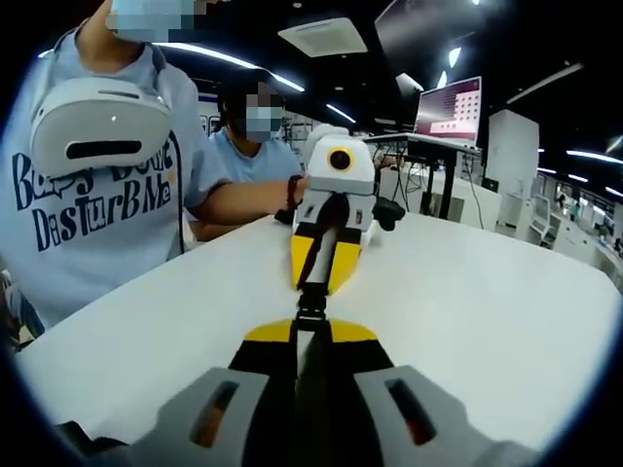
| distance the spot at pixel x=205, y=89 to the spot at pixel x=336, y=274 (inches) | 204 |
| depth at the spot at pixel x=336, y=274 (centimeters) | 17 |
